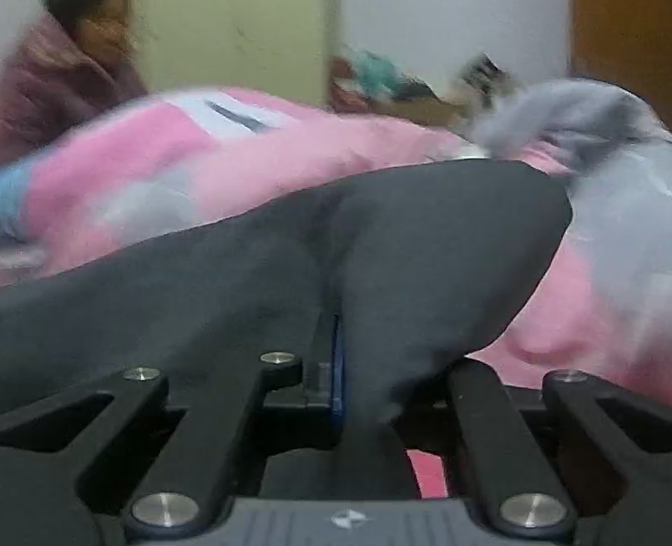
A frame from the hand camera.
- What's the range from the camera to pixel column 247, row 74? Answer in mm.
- Around 2382 millimetres.
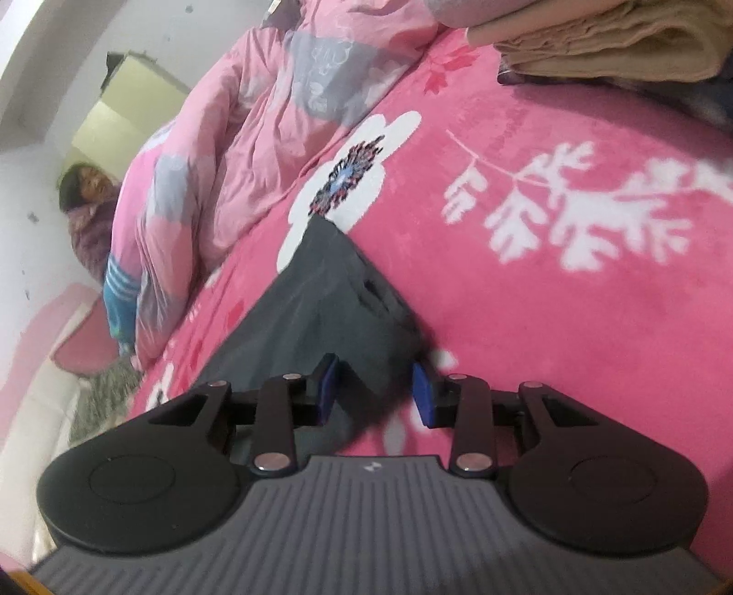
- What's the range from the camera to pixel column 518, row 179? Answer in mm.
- Around 161 millimetres.
